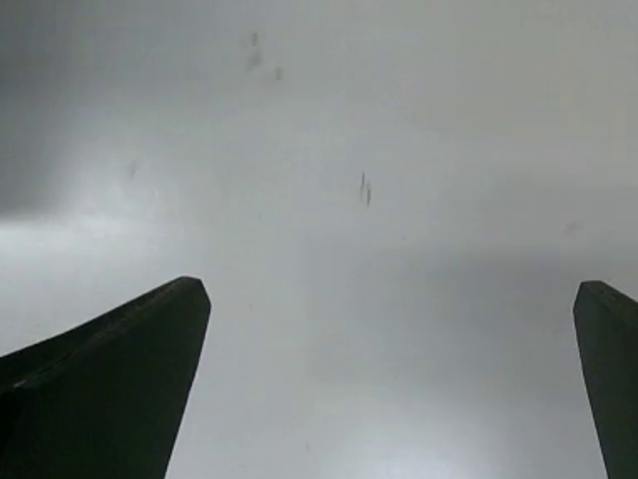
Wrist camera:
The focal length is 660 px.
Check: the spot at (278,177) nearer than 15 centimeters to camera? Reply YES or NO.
NO
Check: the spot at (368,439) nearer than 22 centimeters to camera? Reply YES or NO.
NO
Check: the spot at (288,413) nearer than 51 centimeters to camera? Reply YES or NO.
YES
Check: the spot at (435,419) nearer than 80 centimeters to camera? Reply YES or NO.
YES
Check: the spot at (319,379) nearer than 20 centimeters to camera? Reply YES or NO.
NO
